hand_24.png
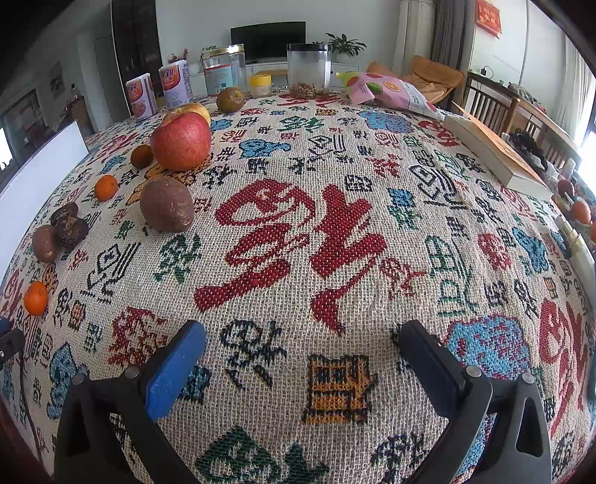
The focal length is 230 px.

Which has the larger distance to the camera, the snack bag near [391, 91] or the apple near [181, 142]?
snack bag
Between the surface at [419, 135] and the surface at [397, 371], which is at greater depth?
surface at [419, 135]
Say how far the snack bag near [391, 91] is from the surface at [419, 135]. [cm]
13
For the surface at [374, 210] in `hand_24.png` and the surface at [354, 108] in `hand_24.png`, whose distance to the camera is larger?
surface at [354, 108] in `hand_24.png`
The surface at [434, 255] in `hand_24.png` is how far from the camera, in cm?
14
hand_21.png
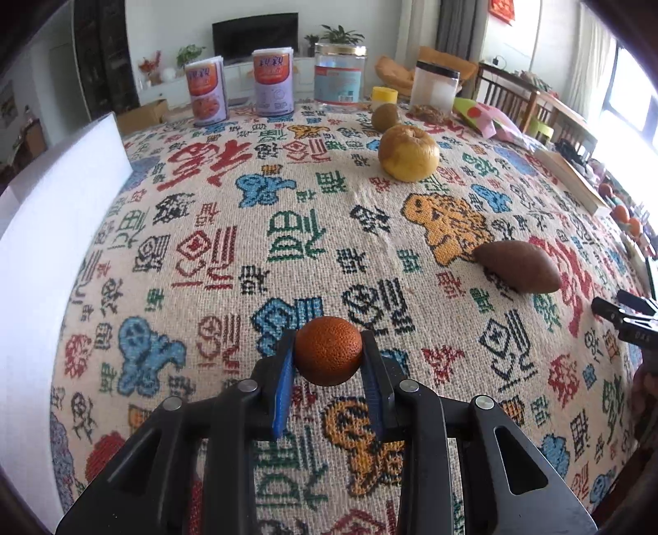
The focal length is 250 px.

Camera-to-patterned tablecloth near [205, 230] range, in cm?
20
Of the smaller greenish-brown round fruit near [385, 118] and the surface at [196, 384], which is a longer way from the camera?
smaller greenish-brown round fruit near [385, 118]
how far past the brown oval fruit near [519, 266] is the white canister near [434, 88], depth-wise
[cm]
19
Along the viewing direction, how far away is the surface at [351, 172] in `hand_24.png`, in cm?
20
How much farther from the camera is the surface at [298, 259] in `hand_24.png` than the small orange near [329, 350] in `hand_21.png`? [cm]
4
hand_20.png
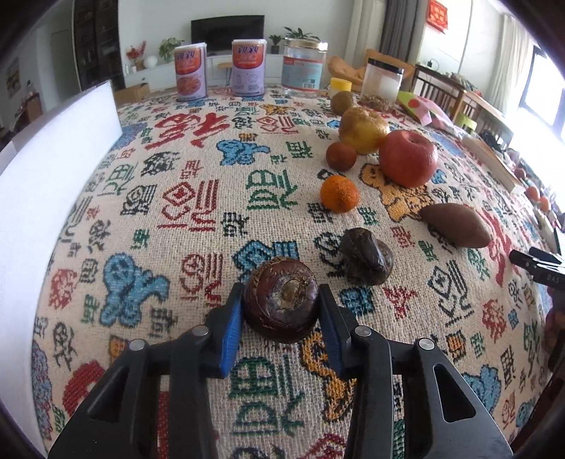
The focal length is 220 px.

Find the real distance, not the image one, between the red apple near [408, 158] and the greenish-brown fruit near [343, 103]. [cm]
19
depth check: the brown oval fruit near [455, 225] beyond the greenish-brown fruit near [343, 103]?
No
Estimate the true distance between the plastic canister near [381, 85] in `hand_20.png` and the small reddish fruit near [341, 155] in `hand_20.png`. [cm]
34
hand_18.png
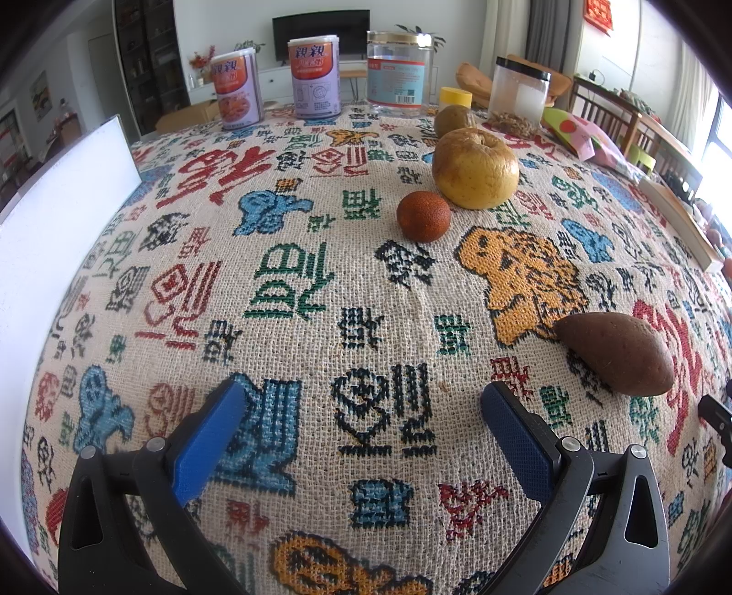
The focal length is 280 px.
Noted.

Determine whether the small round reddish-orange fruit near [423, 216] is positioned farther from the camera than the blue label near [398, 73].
No
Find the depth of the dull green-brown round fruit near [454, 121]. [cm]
24
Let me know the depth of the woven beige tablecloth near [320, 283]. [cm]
15
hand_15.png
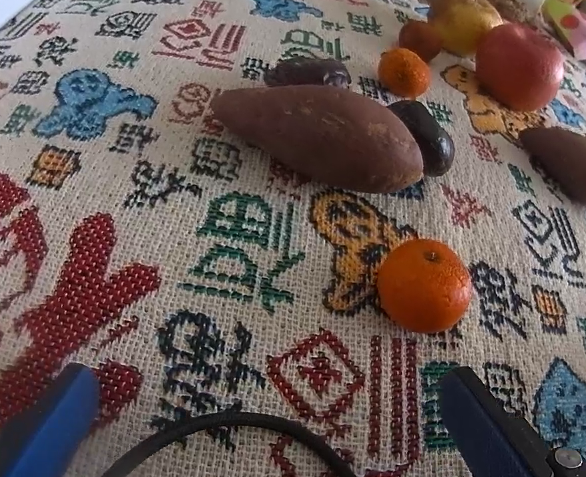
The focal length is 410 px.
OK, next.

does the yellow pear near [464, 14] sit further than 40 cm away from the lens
No
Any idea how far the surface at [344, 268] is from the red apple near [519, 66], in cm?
21
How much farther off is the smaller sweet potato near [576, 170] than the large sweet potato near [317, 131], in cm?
6
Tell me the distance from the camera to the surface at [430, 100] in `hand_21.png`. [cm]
36
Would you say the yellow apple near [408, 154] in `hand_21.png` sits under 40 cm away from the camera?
Yes
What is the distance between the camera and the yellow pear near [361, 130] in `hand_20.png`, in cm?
21
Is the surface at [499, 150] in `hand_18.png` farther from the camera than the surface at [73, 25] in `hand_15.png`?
No
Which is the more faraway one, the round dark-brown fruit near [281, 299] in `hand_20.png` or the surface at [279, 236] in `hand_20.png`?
surface at [279, 236] in `hand_20.png`
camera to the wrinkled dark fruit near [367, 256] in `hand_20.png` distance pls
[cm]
12
